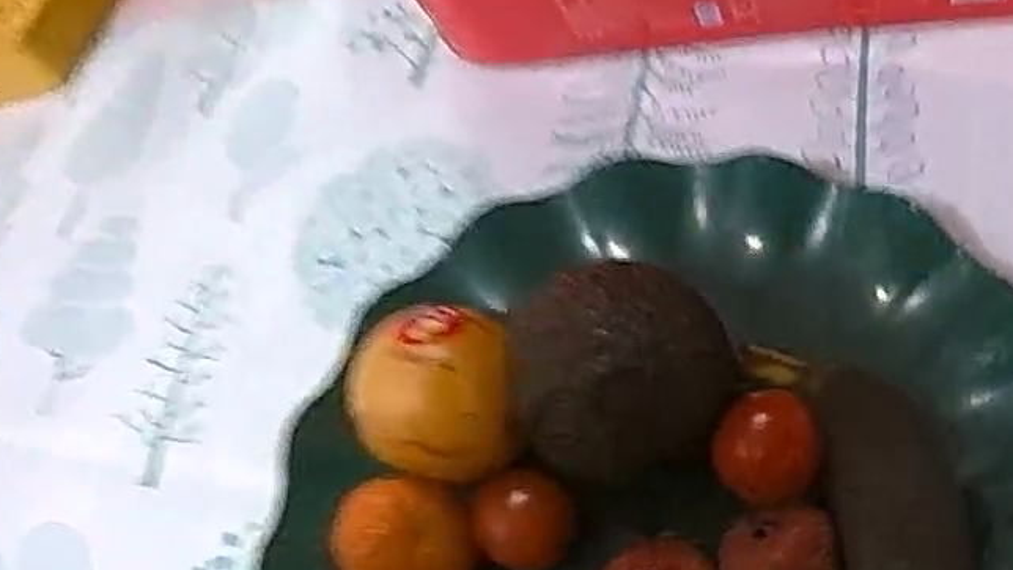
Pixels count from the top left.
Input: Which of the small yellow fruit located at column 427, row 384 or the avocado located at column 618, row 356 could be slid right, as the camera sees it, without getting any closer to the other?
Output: The avocado
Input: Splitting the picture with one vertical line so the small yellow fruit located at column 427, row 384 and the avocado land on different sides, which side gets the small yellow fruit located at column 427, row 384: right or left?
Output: Left
